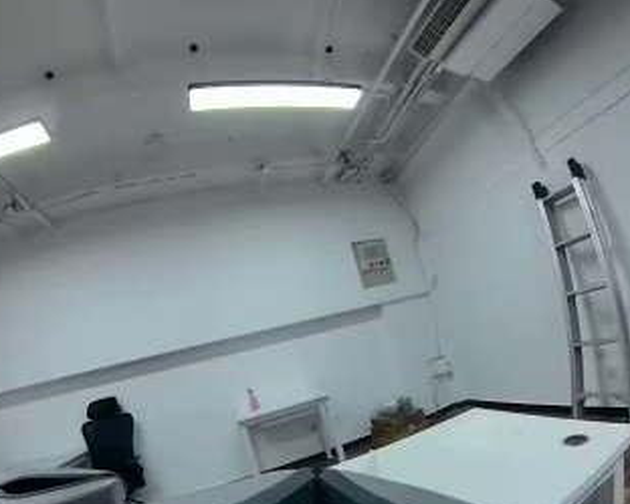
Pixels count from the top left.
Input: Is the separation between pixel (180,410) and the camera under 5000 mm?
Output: Yes
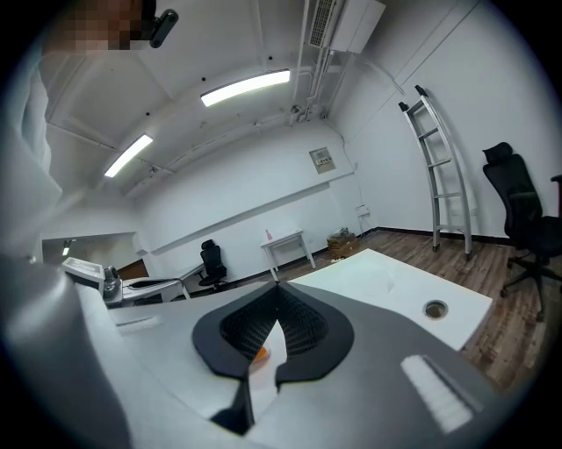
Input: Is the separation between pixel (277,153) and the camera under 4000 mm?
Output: Yes
